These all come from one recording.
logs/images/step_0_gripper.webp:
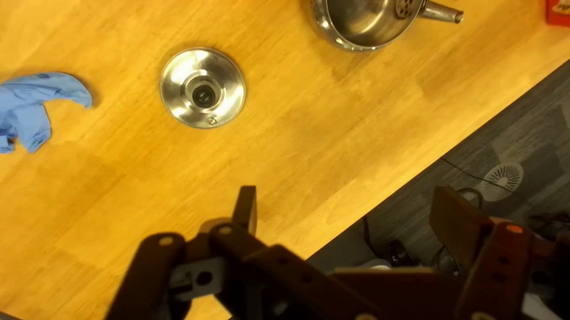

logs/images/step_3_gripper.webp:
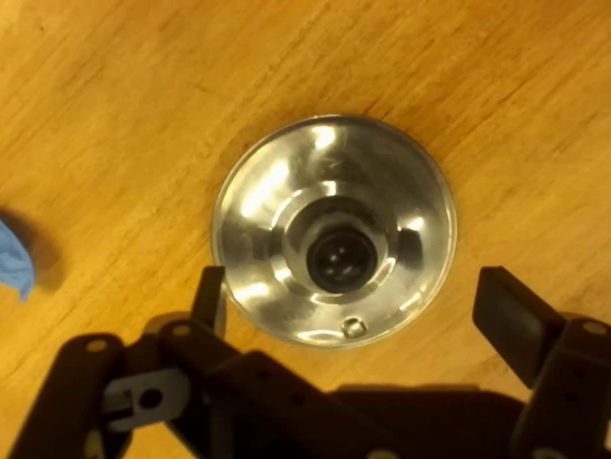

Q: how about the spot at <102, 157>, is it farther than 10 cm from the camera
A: Yes.
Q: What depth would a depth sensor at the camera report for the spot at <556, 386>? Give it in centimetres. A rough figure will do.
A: The estimated depth of the spot at <556, 386> from the camera is 9 cm.
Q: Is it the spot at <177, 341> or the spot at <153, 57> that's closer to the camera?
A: Between the spot at <177, 341> and the spot at <153, 57>, the lens is nearest to the spot at <177, 341>.
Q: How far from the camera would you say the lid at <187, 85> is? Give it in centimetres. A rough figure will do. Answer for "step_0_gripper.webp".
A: Looking through the camera, the lid at <187, 85> is about 36 cm away.
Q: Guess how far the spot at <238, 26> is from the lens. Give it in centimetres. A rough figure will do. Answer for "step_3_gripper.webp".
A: The distance from the camera to the spot at <238, 26> is 17 cm.
